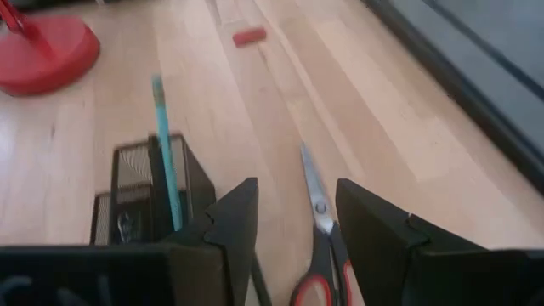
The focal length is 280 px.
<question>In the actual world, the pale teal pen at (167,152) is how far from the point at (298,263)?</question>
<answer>0.152 metres</answer>
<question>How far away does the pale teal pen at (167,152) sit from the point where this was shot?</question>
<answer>0.195 metres</answer>
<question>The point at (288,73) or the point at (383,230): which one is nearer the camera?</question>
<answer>the point at (383,230)</answer>
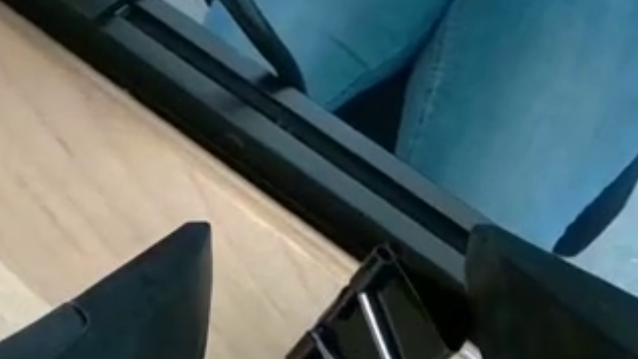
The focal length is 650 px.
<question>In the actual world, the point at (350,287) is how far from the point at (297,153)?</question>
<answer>0.039 metres</answer>
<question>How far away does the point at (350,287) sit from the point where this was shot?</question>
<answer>0.120 metres</answer>
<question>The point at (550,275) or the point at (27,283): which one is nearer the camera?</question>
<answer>the point at (550,275)</answer>
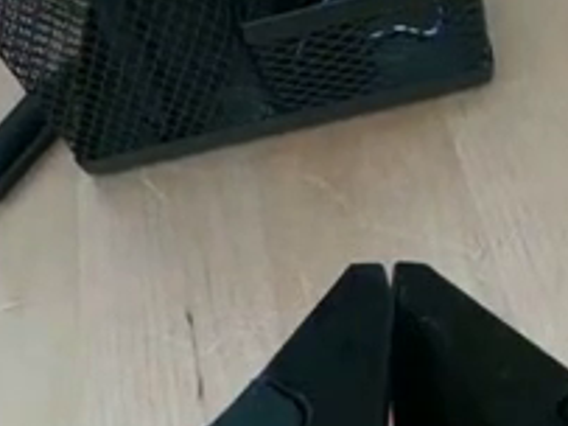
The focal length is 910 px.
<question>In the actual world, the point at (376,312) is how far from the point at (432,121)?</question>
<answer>0.125 metres</answer>
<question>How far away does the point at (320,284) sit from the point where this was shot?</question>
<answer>0.194 metres</answer>
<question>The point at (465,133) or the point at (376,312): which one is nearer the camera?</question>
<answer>the point at (376,312)</answer>
